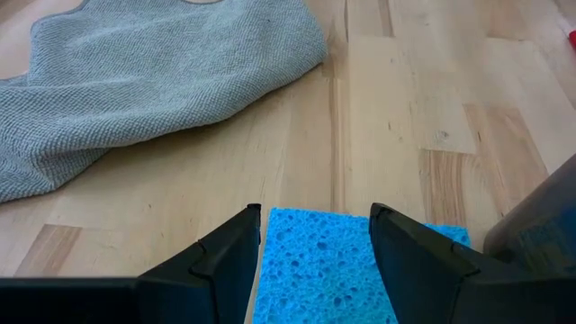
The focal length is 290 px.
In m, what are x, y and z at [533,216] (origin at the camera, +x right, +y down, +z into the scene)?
(0.107, 0.023, 0.127)

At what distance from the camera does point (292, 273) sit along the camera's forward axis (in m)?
0.14

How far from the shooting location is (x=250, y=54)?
20.4 centimetres

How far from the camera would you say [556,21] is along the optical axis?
0.940ft

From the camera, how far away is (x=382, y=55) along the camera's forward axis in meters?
0.25

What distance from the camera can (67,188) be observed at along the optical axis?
174 millimetres

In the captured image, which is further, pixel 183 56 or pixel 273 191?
pixel 183 56

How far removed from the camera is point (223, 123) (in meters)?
0.20

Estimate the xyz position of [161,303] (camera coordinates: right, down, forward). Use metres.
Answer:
(-0.018, 0.019, 0.040)

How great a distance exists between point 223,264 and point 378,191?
133 millimetres

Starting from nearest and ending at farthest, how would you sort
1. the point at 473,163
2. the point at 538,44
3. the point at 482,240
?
the point at 482,240
the point at 473,163
the point at 538,44

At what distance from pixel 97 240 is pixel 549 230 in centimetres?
21.4

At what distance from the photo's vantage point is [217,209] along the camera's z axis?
0.17 meters

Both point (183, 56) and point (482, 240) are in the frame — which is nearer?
point (482, 240)

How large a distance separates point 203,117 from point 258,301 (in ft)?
0.36

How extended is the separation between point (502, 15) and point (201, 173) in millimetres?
330

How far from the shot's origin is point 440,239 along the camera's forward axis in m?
0.07

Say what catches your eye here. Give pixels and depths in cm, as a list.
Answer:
- blue sponge (333, 271): 14.0 cm
